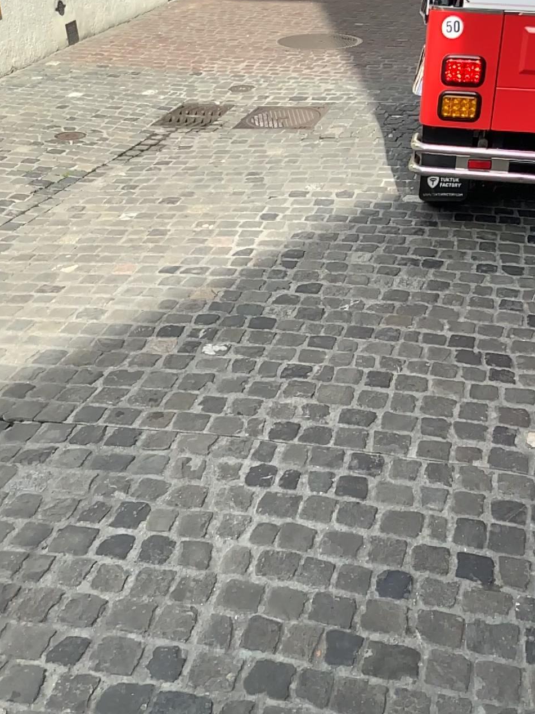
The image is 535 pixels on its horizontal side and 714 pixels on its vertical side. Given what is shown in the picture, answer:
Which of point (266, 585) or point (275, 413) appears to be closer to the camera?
point (266, 585)

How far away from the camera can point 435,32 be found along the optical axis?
3.33m

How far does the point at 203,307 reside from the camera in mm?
3223

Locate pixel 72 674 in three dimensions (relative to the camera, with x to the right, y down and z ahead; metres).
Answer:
(-0.38, 0.63, 1.82)

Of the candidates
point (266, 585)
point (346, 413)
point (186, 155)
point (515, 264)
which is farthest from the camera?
point (186, 155)

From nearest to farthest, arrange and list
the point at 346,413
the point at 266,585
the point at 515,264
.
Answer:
the point at 266,585, the point at 346,413, the point at 515,264

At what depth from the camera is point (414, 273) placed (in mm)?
3378

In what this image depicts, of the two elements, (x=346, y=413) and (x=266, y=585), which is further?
(x=346, y=413)

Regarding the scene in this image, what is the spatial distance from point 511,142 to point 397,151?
1.12m

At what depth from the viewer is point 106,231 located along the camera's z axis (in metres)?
4.00

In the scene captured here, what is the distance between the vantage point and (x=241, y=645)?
187 cm

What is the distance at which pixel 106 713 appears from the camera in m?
1.74

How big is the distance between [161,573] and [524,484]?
0.94m

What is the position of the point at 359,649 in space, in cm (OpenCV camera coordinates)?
(19, 59, 184)

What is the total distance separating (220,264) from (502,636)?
2.05m

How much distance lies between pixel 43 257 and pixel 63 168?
1310mm

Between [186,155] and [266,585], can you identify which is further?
[186,155]

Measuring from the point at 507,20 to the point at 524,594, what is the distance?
2164mm

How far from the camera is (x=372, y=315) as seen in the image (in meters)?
3.10

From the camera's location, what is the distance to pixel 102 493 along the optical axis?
7.66 feet

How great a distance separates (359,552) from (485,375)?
892 millimetres

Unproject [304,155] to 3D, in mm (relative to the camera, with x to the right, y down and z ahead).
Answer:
(192, -1045, 4623)

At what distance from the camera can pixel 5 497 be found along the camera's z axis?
7.74 feet
